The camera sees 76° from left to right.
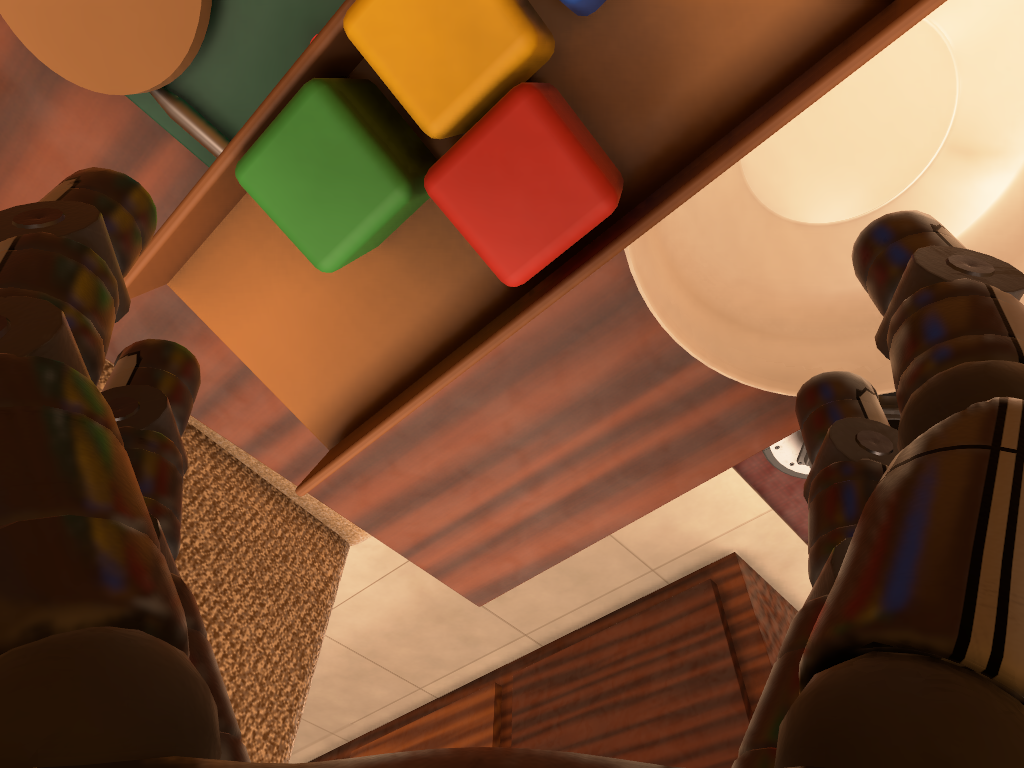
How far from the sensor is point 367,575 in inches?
69.24

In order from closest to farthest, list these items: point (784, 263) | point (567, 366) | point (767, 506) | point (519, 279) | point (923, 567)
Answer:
point (923, 567)
point (519, 279)
point (784, 263)
point (567, 366)
point (767, 506)

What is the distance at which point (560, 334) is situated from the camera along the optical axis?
443 millimetres

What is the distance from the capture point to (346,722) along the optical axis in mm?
2225

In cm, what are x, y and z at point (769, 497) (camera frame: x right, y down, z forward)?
(62.1, 27.4, 157.6)

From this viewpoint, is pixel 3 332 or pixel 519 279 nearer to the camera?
pixel 3 332

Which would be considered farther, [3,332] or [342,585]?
[342,585]

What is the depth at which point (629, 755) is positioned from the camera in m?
1.48

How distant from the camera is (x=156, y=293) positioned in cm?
43.1

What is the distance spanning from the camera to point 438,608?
1.84m

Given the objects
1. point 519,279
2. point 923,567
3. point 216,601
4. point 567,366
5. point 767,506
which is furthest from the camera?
point 767,506

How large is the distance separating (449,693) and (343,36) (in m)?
2.18

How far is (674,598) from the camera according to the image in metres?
1.67

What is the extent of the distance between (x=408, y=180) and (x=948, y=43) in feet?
0.97

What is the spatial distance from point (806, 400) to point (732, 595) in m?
1.61

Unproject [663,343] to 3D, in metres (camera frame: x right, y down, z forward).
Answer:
(0.103, -0.028, 0.445)

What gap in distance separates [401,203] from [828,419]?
6.01 inches

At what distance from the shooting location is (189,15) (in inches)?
12.05

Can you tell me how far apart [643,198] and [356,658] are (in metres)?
2.04

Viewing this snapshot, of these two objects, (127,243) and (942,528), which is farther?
(127,243)

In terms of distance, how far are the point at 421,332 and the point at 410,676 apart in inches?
79.07

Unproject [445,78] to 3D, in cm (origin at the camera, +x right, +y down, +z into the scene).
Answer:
(-2.1, -9.5, 20.3)

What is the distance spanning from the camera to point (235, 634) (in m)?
0.72
